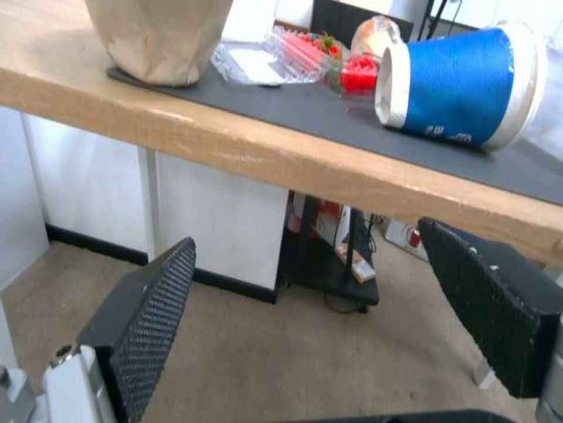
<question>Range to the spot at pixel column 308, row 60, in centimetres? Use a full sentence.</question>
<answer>From the viewpoint of this photo, the spot at pixel column 308, row 60 is 31.1 centimetres away.</answer>
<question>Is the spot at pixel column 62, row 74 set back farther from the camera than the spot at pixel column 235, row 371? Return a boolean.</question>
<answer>False</answer>
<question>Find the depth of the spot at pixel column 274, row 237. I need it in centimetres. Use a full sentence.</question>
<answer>From the lens, the spot at pixel column 274, row 237 is about 99.1 centimetres away.</answer>
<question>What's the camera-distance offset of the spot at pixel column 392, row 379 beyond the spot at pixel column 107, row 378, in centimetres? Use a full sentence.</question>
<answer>The range offset of the spot at pixel column 392, row 379 beyond the spot at pixel column 107, row 378 is 90.0 centimetres.</answer>
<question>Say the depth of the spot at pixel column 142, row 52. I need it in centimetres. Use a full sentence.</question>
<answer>The spot at pixel column 142, row 52 is at a depth of 19.3 centimetres.</answer>
